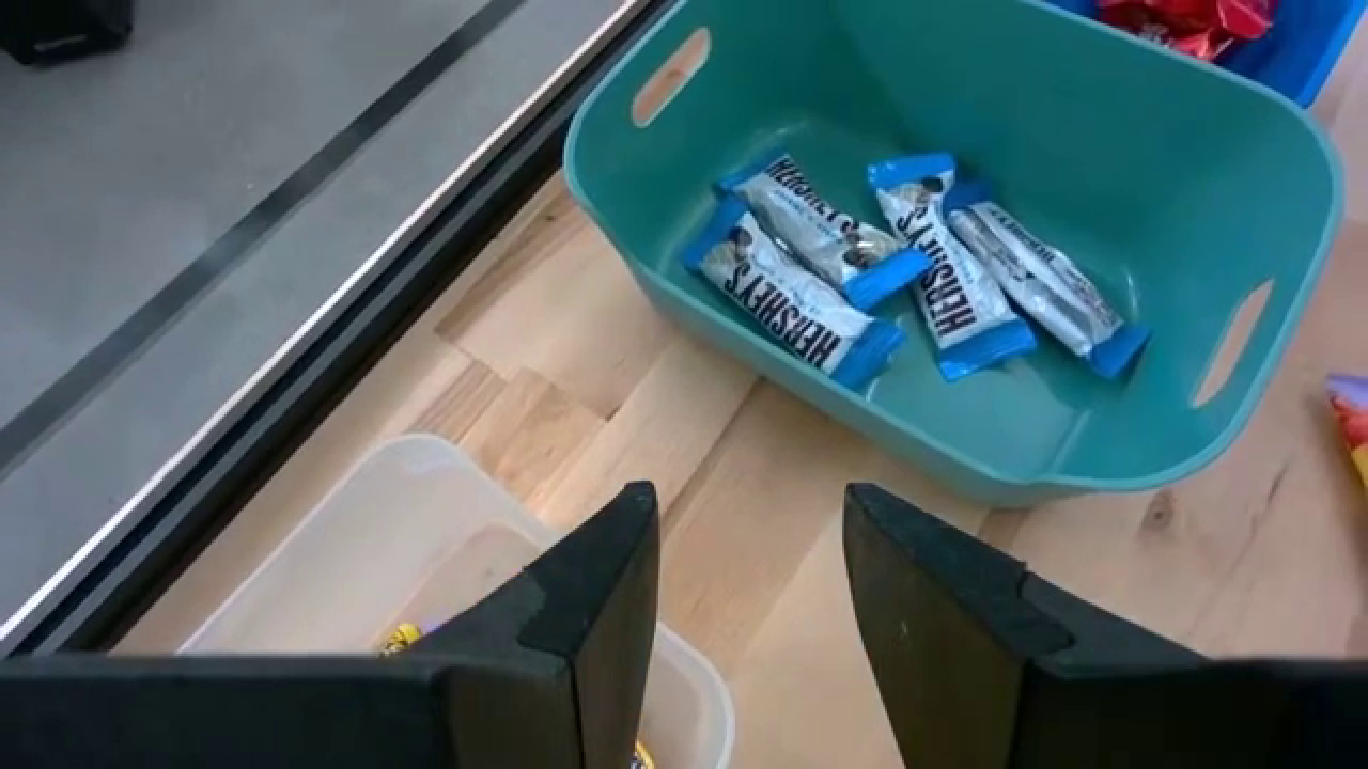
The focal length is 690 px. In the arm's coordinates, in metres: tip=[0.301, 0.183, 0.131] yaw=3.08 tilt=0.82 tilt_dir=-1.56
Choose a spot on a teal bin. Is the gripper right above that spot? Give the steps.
Teal bin: pixel (1146, 157)
Going straight down, the gripper lands at: (758, 632)
Gap right in the image ≈ 0.140 m
Gap up in the image ≈ 0.144 m
Image right, in the arm's axes = (cos(yaw), sin(yaw)) = (cos(3.08), sin(3.08)) = (-0.998, 0.062)
Image up, in the arm's axes = (-sin(yaw), cos(yaw)) = (-0.062, -0.998)
Move = gap right × image right + gap up × image up = 0.140 × (-0.998, 0.062) + 0.144 × (-0.062, -0.998) = (-0.149, -0.135) m
New position = tip + move = (0.301, 0.183) + (-0.149, -0.135) = (0.152, 0.048) m
Length of the move = √((-0.149)² + (-0.135)²) = 0.201 m
Lined up (within 0.02 m)? 0.201 ≥ 0.02, so no
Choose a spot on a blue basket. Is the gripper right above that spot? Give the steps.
Blue basket: pixel (1289, 60)
Going straight down, the gripper lands at: (758, 632)
Gap right in the image ≈ 0.213 m
Gap up in the image ≈ 0.198 m
Image right, in the arm's axes = (cos(yaw), sin(yaw)) = (cos(3.08), sin(3.08)) = (-0.998, 0.062)
Image up, in the arm's axes = (-sin(yaw), cos(yaw)) = (-0.062, -0.998)
Move = gap right × image right + gap up × image up = 0.213 × (-0.998, 0.062) + 0.198 × (-0.062, -0.998) = (-0.225, -0.184) m
New position = tip + move = (0.301, 0.183) + (-0.225, -0.184) = (0.076, -0.001) m
Length of the move = √((-0.225)² + (-0.184)²) = 0.291 m
Lined up (within 0.02 m)? 0.291 ≥ 0.02, so no
